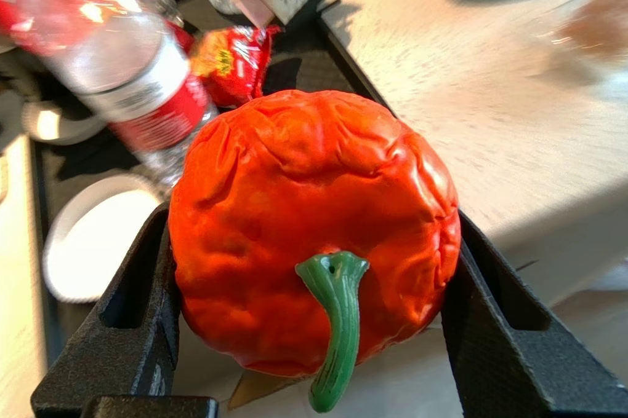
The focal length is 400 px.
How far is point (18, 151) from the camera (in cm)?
42.7
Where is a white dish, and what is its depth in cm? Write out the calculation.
Location: (88, 240)
Edges: (52, 294), (132, 174)
Apparent size = √((132 − 52)² + (294 − 174)²) = 144 px
Physical size ≈ 12.0 cm
Depth = focal length × physical size ÷ apparent size = 400 × 12.0 ÷ 144 = 33.3 cm
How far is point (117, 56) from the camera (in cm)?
21.4
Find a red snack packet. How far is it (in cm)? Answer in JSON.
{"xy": [230, 62], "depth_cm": 33.9}
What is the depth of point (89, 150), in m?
0.401
